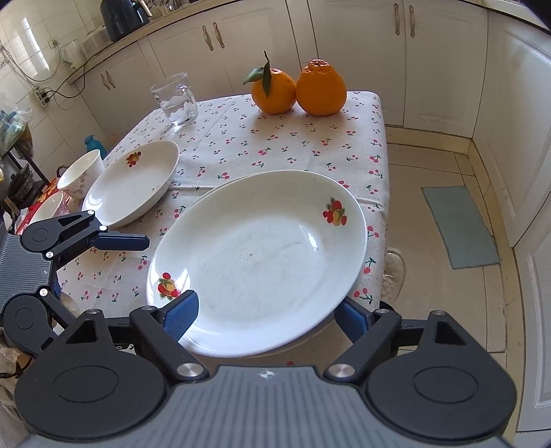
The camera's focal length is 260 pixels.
The smaller dish at pixel (48, 207) is at a depth of 363 mm.
From the viewpoint of this photo, pixel (136, 60) is 1072 mm away.
Between pixel (440, 235) and pixel (313, 351), the one closer to the camera is pixel (313, 351).
Looking at pixel (295, 243) and pixel (243, 134), what sits nearer the lens is pixel (295, 243).
In camera coordinates, pixel (331, 188) has a depth of 192 mm.
